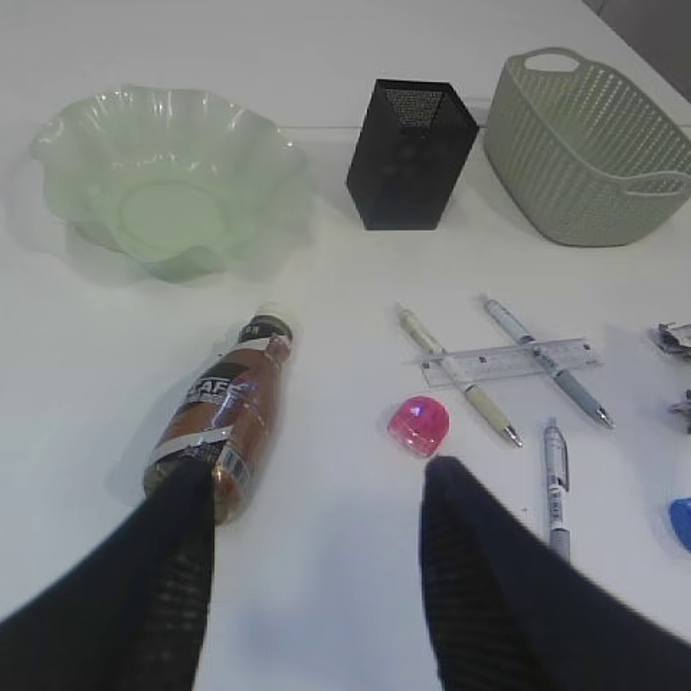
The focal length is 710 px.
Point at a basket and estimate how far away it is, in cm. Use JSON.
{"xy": [613, 137], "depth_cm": 76.4}
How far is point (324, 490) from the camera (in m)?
0.454
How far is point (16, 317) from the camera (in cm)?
49.4
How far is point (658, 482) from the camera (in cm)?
51.5
